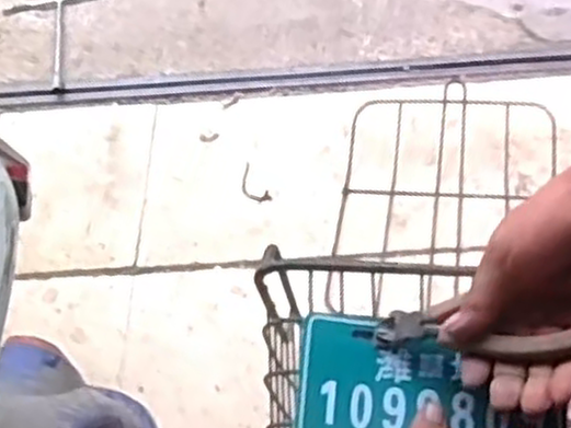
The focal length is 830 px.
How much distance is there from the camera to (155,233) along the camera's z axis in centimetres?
103.1

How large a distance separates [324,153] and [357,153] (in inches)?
2.56

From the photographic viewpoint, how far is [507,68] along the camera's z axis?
3.757ft

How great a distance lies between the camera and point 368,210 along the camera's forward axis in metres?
0.997

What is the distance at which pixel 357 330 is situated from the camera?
58.5 centimetres

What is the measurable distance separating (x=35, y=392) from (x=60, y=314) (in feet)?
1.684

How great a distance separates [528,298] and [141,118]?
76.2 cm

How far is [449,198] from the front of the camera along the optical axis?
38.94 inches

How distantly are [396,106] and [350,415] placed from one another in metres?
0.567

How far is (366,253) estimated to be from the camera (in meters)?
0.955

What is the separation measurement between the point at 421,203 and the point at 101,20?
666 mm

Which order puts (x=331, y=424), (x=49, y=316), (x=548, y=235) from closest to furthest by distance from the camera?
(x=548, y=235)
(x=331, y=424)
(x=49, y=316)

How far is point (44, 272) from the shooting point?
3.345 ft

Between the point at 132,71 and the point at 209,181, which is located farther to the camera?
the point at 132,71

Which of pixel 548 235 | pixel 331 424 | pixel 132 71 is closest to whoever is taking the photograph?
pixel 548 235

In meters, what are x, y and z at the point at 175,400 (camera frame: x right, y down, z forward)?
(-0.117, 0.200, 0.889)

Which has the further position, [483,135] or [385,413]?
[483,135]

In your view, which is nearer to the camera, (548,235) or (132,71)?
(548,235)

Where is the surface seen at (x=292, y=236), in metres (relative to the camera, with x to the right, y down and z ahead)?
(0.008, 0.028, 0.978)

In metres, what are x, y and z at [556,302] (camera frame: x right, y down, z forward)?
(0.170, 0.056, 0.509)

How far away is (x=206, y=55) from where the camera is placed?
1.250 m

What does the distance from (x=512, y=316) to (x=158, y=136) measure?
717mm

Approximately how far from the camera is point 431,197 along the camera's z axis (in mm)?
993
